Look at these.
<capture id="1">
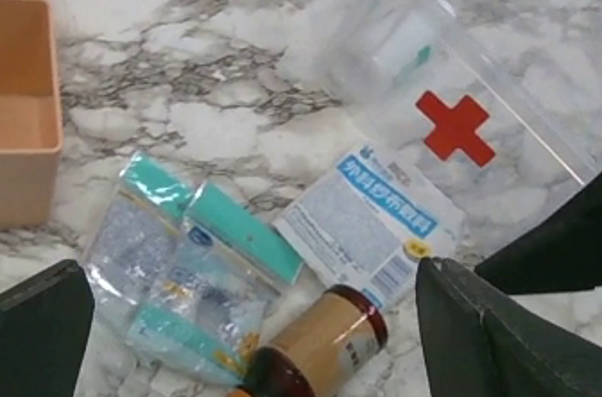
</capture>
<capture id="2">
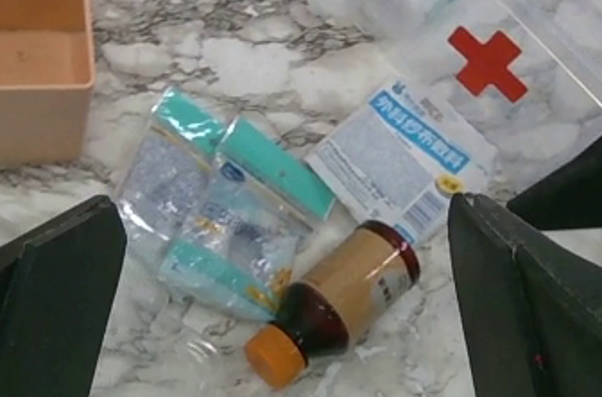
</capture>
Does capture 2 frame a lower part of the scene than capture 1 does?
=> Yes.
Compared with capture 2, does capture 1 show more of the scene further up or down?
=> Up.
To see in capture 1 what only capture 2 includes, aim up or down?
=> Down.
